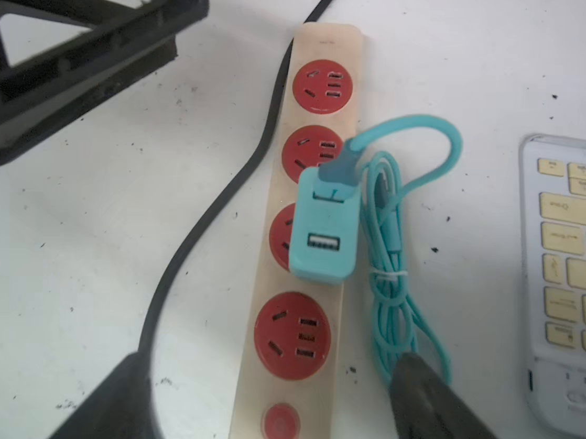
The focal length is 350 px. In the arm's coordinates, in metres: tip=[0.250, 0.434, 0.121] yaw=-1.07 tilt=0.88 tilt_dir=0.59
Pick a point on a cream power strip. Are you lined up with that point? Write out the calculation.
Cream power strip: at (280, 427)
Spot straight below the gripper: (284, 356)
Gap right in the image ~ -0.002 m
Gap up in the image ~ -0.027 m
Image right, in the arm's axes = (cos(yaw), sin(yaw)) = (cos(-1.07), sin(-1.07)) = (0.480, -0.877)
Image up, in the arm's axes = (-sin(yaw), cos(yaw)) = (0.877, 0.480)
Move = gap right * image right + gap up * image up = -0.002 * (0.480, -0.877) + (-0.027) * (0.877, 0.480) = (-0.025, -0.011) m
Target = tip + move = (0.250, 0.434) + (-0.025, -0.011) = (0.225, 0.423) m
Length of the move = sqrt((-0.025)**2 + (-0.011)**2) = 0.027 m
Lined up (within 0.02 m)? 0.027 >= 0.02, so no
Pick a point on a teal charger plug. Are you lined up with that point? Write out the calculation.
Teal charger plug: at (325, 220)
Spot straight below the gripper: (284, 356)
Gap right in the image ~ 0.020 m
Gap up in the image ~ 0.048 m
Image right, in the arm's axes = (cos(yaw), sin(yaw)) = (cos(-1.07), sin(-1.07)) = (0.480, -0.877)
Image up, in the arm's axes = (-sin(yaw), cos(yaw)) = (0.877, 0.480)
Move = gap right * image right + gap up * image up = 0.020 * (0.480, -0.877) + 0.048 * (0.877, 0.480) = (0.052, 0.005) m
Target = tip + move = (0.250, 0.434) + (0.052, 0.005) = (0.302, 0.439) m
Length of the move = sqrt(0.052**2 + 0.005**2) = 0.052 m
Lined up (within 0.02 m)? 0.052 >= 0.02, so no
